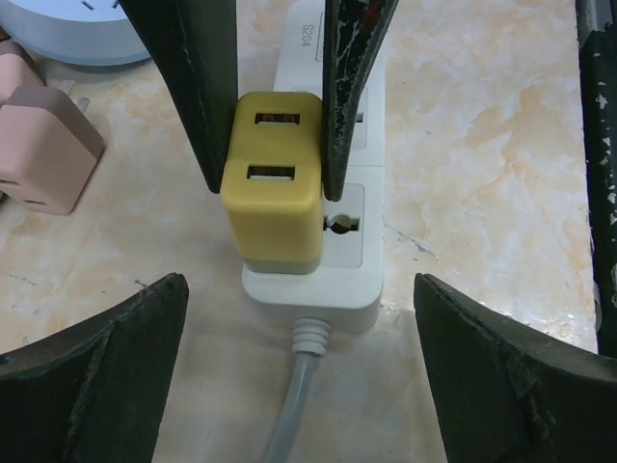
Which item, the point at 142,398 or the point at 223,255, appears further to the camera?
the point at 223,255

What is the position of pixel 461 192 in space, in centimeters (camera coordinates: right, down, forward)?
(6.7, -1.7, 18.5)

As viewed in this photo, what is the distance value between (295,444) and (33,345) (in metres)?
0.095

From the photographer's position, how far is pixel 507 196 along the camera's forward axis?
0.598ft

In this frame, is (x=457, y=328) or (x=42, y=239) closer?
(x=457, y=328)

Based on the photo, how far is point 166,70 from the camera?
0.089 metres

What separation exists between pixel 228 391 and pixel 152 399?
4.4 cm

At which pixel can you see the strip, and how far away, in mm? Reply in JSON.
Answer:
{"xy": [362, 250], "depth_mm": 143}

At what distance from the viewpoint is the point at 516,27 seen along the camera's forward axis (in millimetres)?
228

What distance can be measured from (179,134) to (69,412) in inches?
6.51

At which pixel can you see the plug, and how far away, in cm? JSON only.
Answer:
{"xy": [272, 198], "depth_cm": 10.3}

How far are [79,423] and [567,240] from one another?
0.179 metres

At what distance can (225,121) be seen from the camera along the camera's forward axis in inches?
4.28

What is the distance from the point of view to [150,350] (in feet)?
0.368

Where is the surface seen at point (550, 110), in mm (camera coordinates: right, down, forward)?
(116, -58, 201)

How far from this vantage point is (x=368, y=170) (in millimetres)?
158

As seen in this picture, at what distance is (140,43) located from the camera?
223 mm

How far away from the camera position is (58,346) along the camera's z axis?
0.269 ft

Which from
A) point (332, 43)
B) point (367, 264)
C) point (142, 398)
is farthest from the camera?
point (367, 264)
